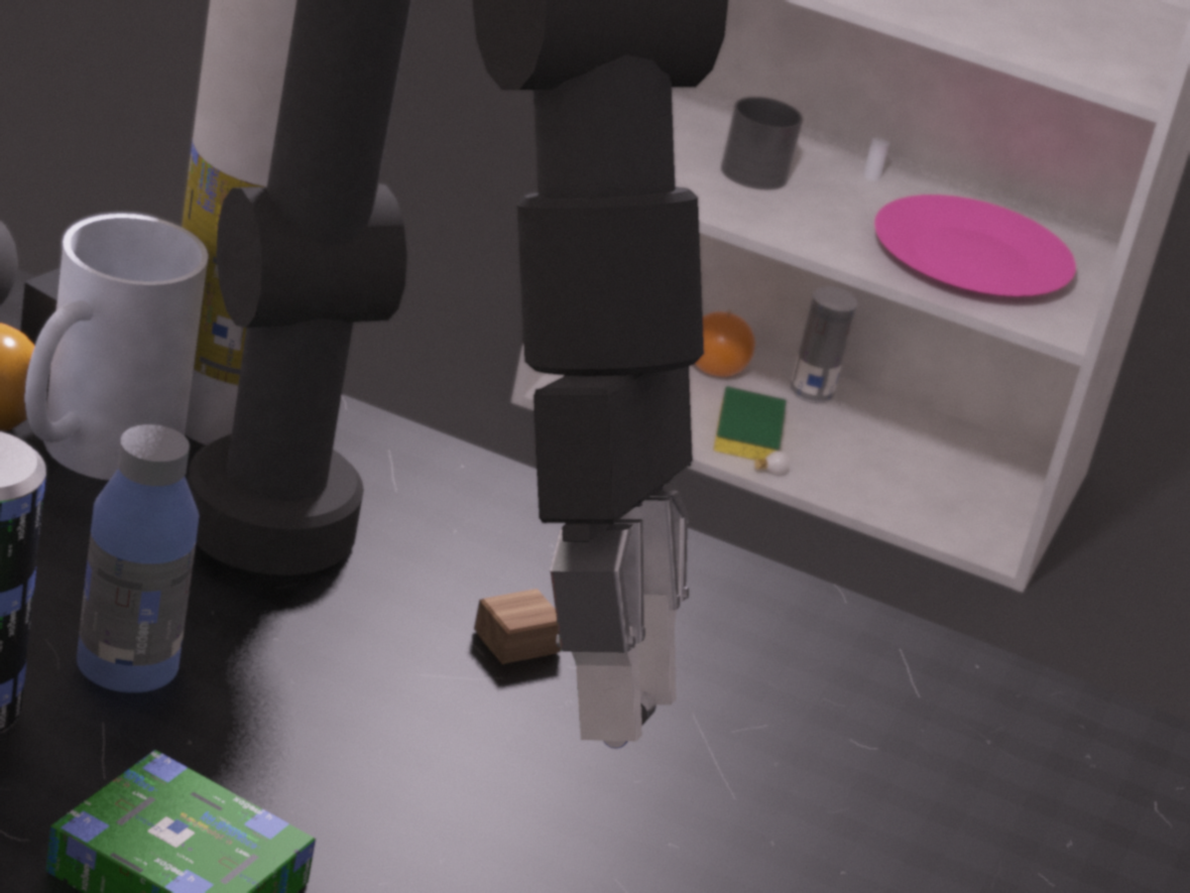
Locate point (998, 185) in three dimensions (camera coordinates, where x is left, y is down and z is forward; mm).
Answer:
(-463, -300, 3382)

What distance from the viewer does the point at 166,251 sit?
148.9 cm

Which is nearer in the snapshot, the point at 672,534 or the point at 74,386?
the point at 672,534

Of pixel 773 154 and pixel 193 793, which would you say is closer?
pixel 193 793

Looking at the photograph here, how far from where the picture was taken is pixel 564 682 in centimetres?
140.8

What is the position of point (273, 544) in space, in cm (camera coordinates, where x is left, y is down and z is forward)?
(15.5, 4.7, 142.3)

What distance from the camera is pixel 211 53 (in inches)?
56.49

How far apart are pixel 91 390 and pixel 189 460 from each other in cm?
7.6

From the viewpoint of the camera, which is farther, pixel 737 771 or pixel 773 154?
pixel 773 154

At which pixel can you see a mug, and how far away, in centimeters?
(117, 338), 144.0 centimeters

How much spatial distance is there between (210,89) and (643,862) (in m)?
0.438

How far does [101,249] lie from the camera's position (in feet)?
4.869

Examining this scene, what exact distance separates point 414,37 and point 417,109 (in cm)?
23.8

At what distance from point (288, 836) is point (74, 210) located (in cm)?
245.3

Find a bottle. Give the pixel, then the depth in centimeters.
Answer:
(139, 565), 130.3 centimeters

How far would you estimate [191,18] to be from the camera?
162.53 inches

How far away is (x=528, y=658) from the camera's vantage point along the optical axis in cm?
141.6

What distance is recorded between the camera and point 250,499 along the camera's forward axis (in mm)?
1428

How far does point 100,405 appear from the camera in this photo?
146.1 centimetres
